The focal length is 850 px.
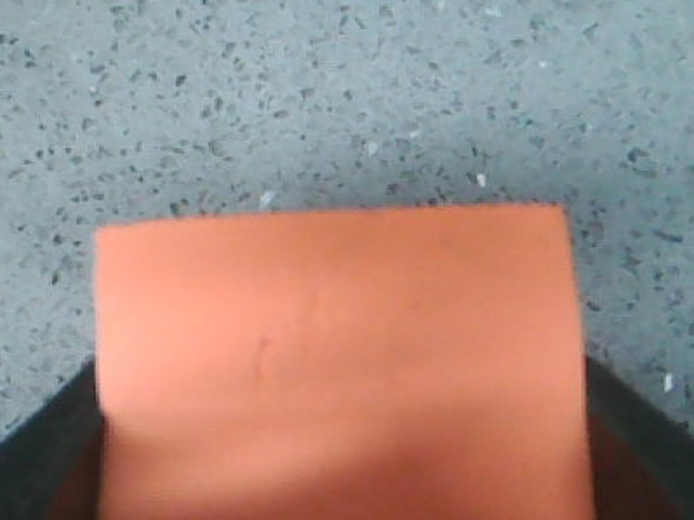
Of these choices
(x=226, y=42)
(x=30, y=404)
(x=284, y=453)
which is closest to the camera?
(x=284, y=453)

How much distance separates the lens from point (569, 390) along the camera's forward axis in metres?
0.100

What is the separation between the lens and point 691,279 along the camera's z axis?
6.61 inches

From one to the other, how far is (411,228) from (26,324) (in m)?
0.091

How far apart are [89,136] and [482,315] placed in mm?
104

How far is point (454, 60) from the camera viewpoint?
18.0cm

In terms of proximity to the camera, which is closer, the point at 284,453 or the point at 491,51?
the point at 284,453

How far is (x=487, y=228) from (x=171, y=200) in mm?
85

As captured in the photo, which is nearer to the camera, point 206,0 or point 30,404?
point 30,404

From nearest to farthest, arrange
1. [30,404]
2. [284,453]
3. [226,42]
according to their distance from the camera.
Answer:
[284,453], [30,404], [226,42]

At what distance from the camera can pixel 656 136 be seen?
0.579 ft

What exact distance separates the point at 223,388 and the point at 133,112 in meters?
0.094

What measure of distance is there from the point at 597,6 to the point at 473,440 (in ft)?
0.402

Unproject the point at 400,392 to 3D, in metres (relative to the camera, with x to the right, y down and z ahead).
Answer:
(0.006, 0.015, 0.099)

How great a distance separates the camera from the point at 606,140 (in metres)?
0.176

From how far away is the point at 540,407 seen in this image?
0.099 m

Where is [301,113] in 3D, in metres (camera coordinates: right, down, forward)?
(-0.009, -0.030, 0.176)

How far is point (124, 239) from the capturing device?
3.96 inches

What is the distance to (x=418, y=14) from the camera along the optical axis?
18.3 centimetres

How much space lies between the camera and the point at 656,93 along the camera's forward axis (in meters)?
0.179

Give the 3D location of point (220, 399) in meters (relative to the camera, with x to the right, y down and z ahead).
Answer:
(-0.014, 0.016, 0.098)

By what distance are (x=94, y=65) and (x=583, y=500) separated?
13.1 centimetres

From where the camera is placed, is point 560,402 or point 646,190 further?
point 646,190
